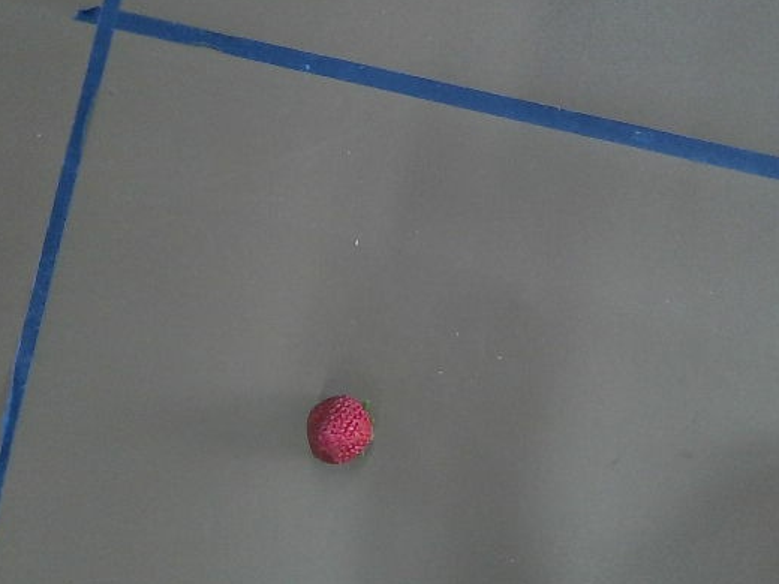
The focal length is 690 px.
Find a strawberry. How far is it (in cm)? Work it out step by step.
Pixel: (337, 423)
Endpoints: (340, 396), (340, 463)
Apparent size = 463 - 396 = 67 px
True size ≈ 3.1 cm
Distance from the camera = focal length * true size / apparent size = 690 * 3.1 / 67 = 31.9 cm
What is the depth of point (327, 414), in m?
0.319
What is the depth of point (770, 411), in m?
0.314
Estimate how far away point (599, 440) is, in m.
0.325
